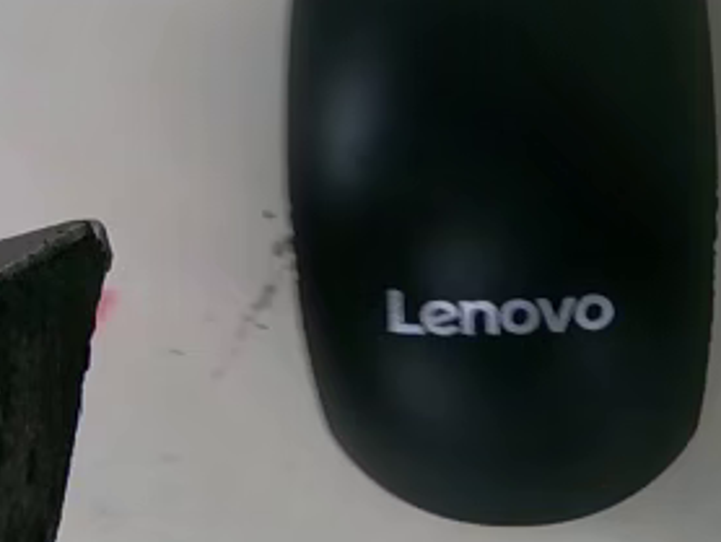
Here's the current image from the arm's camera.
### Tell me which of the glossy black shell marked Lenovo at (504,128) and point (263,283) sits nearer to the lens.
Between the glossy black shell marked Lenovo at (504,128) and point (263,283), the one closer to the camera is the glossy black shell marked Lenovo at (504,128).

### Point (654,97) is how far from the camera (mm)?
From the viewpoint of this photo, point (654,97) is 128 millimetres away.

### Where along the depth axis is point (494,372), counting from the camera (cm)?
Looking through the camera, point (494,372) is about 12.4 centimetres away.

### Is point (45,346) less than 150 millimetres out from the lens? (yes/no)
yes

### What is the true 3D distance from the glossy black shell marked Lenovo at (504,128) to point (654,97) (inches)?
The Euclidean distance from the glossy black shell marked Lenovo at (504,128) to point (654,97) measures 0.8 inches.

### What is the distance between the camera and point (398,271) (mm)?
Point (398,271) is at a depth of 127 millimetres.

